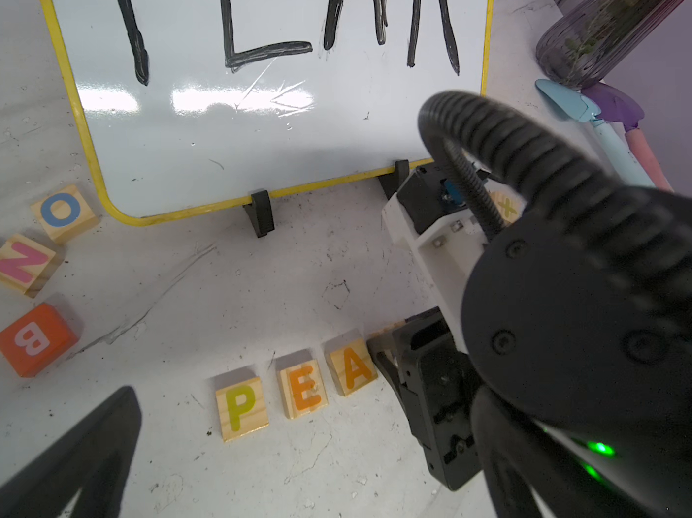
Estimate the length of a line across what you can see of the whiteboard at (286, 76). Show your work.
True size ≈ 34.5 cm
Edge pixels: (63, 76), (483, 76)
Size in the image = 483 − 63 = 420 px
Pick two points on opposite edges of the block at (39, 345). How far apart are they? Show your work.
True size ≈ 3.2 cm
Edge pixels: (19, 318), (52, 362)
Size in the image = √((52 − 19)² + (362 − 318)²) = 55 px
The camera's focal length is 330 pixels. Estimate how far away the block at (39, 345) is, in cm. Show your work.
Depth = focal length × true size / size in the image = 330 × 3.2 / 55 = 19.2 cm
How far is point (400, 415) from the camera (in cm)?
25.8
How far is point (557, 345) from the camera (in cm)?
7.5
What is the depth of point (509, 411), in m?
0.083
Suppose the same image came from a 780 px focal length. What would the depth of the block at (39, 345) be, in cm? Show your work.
Depth = focal length × true size / size in the image = 780 × 3.2 / 55 = 45.4 cm
